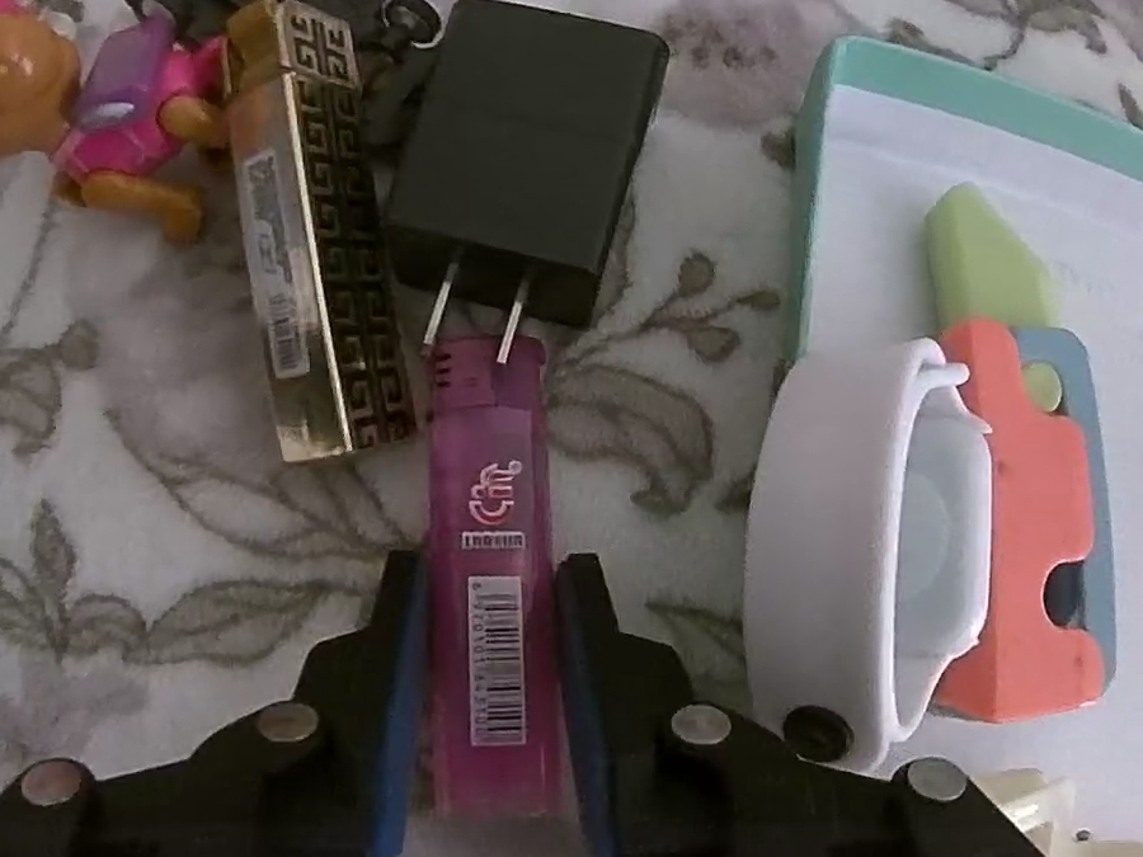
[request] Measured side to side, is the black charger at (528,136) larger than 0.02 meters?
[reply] yep
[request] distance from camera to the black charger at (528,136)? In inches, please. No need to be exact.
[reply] 5
